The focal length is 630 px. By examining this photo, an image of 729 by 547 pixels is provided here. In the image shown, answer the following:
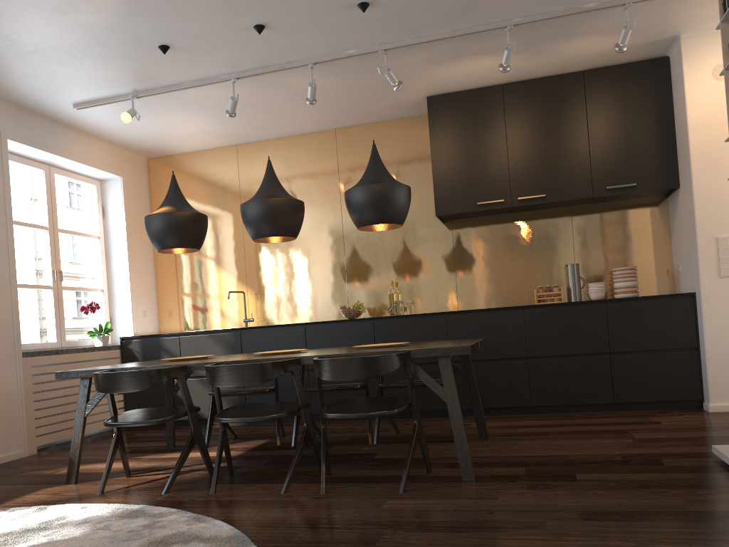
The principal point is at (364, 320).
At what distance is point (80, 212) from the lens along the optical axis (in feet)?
161

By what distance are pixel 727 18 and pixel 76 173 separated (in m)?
5.44

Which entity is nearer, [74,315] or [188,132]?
[188,132]

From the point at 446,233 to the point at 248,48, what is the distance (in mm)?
2482

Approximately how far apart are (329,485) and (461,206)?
3.02m

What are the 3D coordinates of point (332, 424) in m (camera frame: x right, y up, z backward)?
(-0.27, -0.89, -5.40)

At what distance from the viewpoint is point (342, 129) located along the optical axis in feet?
20.4

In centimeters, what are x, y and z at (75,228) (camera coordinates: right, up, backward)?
(-2230, 709, -4863)

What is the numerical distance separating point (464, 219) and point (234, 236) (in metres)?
2.37

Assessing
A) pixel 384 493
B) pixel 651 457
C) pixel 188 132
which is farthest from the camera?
pixel 188 132

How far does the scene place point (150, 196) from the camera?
267 inches

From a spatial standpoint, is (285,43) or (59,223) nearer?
(285,43)

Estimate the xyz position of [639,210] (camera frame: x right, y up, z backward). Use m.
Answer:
(2.41, 0.97, -5.51)

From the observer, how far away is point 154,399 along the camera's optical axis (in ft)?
19.6

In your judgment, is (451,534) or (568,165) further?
(568,165)

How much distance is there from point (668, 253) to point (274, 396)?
12.1 feet

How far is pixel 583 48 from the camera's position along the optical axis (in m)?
4.77

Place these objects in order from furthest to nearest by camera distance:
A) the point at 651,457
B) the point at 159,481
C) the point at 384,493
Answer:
the point at 159,481
the point at 651,457
the point at 384,493

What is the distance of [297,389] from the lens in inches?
133

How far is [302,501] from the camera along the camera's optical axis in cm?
302

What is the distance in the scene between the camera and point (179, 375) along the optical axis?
11.5ft

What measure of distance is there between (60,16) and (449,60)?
2682mm

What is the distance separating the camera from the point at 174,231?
4046 mm
